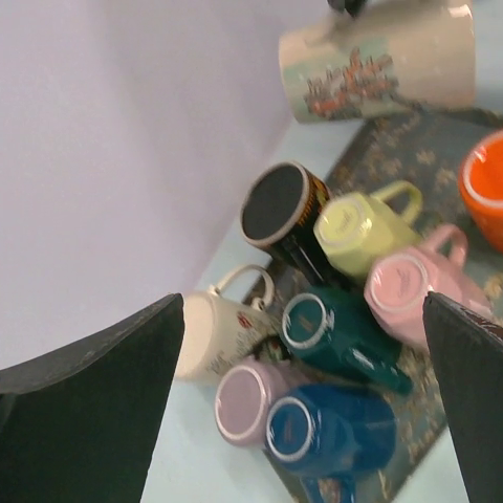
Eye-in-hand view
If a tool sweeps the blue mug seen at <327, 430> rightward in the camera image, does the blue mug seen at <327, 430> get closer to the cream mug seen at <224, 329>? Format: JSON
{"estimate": "no"}
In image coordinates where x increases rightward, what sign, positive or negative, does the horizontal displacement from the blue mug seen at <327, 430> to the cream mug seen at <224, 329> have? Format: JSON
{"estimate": "negative"}
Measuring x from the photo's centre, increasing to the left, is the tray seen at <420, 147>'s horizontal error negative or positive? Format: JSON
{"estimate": "negative"}
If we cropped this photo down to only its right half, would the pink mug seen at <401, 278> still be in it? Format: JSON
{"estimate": "yes"}
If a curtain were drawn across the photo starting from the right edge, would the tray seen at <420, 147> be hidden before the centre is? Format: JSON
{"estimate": "yes"}
